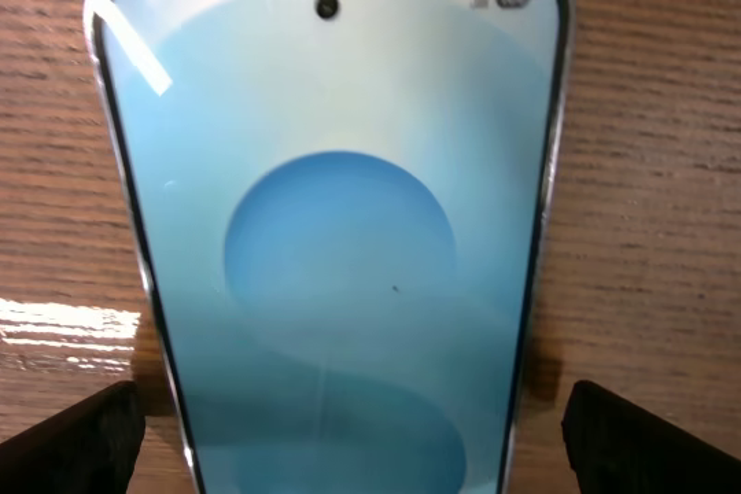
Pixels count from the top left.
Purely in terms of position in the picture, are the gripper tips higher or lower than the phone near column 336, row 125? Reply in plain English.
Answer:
In the picture, the gripper tips appear lower than the phone near column 336, row 125.
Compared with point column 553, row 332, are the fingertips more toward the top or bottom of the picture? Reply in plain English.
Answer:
The fingertips are nearer the bottom of the picture than point column 553, row 332.
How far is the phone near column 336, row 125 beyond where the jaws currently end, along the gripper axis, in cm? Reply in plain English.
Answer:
About 0.6 centimetres, forward only.
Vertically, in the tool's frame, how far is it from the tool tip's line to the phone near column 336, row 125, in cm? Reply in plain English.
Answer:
Should be 5.8 centimetres up.
